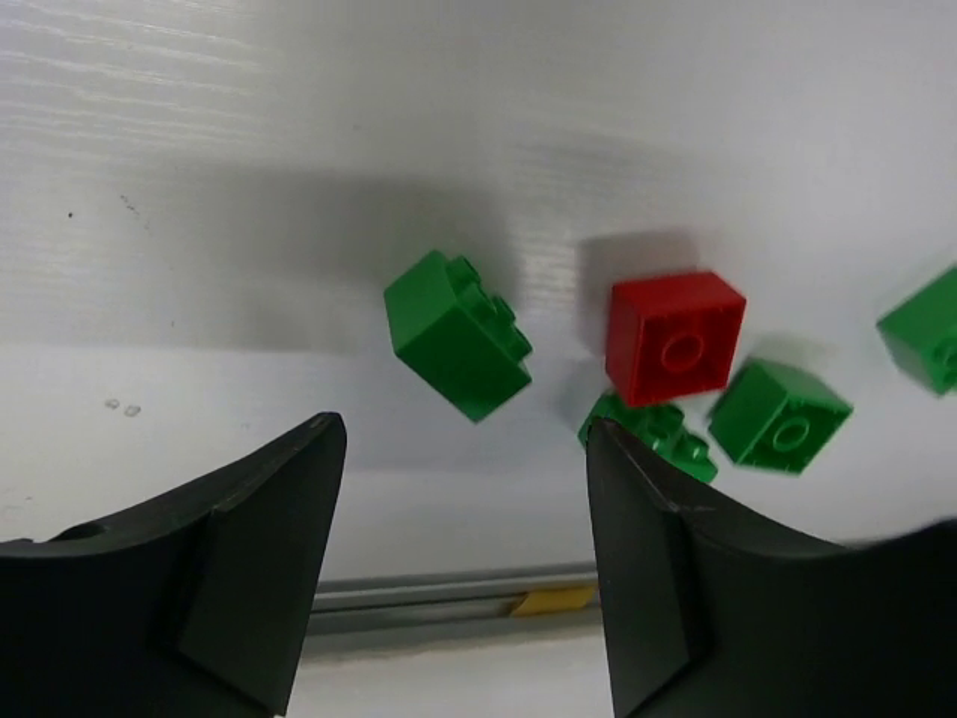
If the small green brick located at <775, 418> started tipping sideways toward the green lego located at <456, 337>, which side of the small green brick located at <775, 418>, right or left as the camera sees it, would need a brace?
Left.
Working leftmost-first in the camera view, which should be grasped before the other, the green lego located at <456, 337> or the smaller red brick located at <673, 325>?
The green lego.
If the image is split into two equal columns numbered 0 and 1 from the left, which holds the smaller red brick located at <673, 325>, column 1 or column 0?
Column 1.
